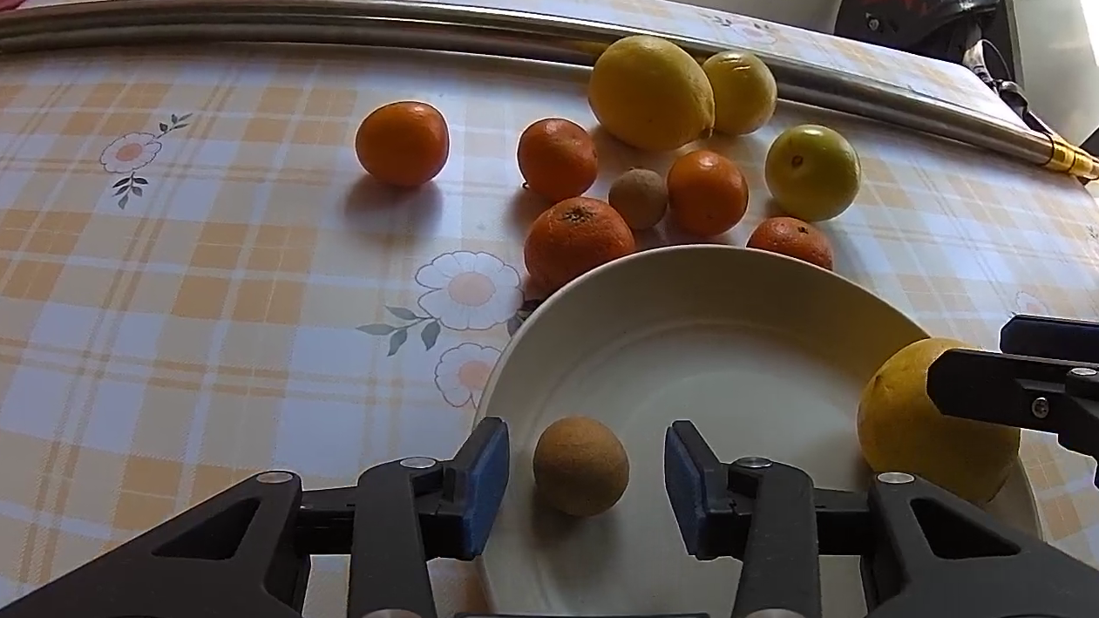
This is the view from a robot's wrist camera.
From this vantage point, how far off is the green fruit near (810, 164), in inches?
Approximately 11.4 in
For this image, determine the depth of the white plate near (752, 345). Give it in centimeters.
Approximately 23.7 cm
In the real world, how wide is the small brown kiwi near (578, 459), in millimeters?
Approximately 25 mm
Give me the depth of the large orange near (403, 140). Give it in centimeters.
Approximately 24.6 cm
